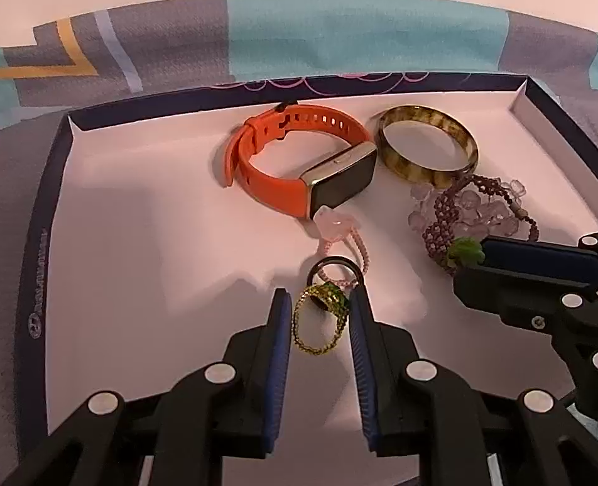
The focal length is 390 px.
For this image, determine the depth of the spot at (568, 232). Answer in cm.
Close to 18.0 centimeters.
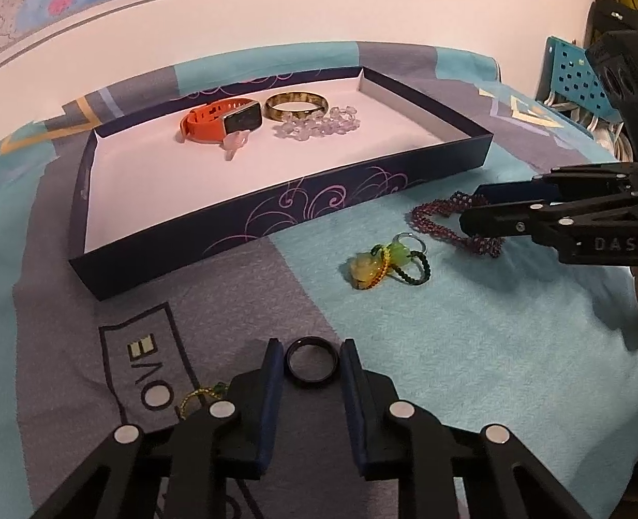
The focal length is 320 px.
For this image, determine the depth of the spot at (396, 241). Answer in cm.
Close to 17.5 centimeters.
